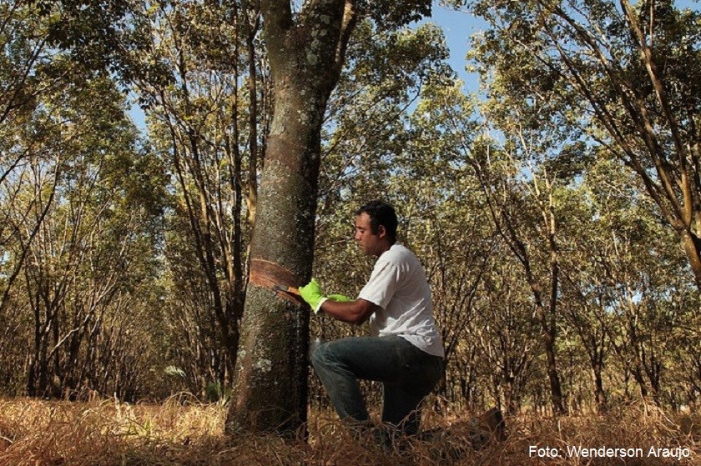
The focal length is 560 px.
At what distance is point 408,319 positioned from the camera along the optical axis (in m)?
3.40

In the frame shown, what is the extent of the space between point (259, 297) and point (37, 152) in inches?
541

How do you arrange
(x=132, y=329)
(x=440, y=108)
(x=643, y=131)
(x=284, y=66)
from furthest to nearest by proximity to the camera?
(x=132, y=329) > (x=440, y=108) > (x=643, y=131) > (x=284, y=66)

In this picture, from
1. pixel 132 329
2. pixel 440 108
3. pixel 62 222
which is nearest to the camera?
pixel 440 108

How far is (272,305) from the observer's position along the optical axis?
11.7 ft

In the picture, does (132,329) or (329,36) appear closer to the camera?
(329,36)

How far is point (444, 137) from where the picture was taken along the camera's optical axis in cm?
1543

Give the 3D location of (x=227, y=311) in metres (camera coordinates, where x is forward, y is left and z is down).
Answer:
(11.12, 2.43, 1.55)

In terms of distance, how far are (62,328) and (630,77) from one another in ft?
68.5

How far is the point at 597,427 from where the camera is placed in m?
3.59

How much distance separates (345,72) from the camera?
43.8 feet

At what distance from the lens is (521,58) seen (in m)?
11.5

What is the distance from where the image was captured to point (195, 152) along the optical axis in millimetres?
9734

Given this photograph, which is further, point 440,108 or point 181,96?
point 440,108

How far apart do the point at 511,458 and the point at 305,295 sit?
1.45 m

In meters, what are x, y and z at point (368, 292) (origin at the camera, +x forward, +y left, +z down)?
(3.33, -0.11, 0.35)

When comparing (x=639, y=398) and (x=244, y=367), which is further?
(x=639, y=398)

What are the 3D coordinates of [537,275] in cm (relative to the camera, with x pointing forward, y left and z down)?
(2008, -663, 151)

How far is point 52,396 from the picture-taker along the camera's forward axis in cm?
1725

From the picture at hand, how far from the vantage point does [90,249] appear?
1809cm

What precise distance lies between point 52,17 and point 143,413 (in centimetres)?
740

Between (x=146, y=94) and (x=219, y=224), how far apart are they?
3.30m

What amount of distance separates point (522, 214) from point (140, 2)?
11.4m
